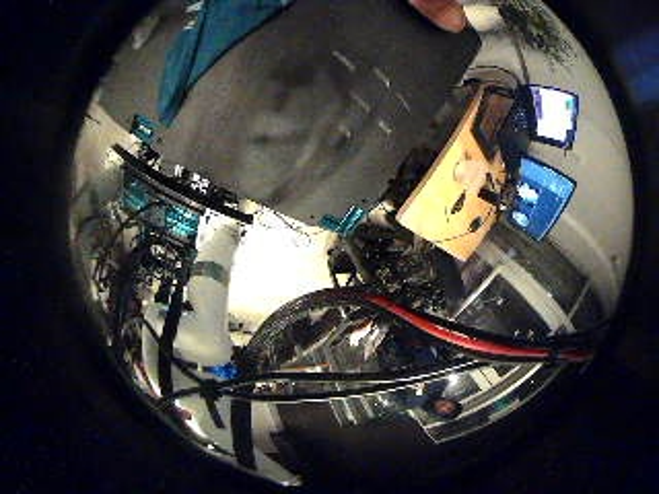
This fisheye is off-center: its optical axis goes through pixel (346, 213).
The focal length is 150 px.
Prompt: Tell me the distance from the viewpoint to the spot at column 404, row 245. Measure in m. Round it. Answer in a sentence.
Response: From the viewpoint of this photo, the spot at column 404, row 245 is 1.52 meters away.

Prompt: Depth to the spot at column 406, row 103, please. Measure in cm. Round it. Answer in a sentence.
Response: The camera sees the spot at column 406, row 103 at a depth of 29 centimeters.

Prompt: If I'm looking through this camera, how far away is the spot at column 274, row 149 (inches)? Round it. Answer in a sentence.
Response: From the viewpoint of this photo, the spot at column 274, row 149 is 10 inches away.

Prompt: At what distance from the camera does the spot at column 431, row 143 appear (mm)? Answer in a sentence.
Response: The estimated depth of the spot at column 431, row 143 from the camera is 603 millimeters.

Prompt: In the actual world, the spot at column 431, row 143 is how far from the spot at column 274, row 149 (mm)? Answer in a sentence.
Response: Between the spot at column 431, row 143 and the spot at column 274, row 149, the distance is 633 millimeters.

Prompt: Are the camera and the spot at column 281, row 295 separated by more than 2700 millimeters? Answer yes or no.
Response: No.

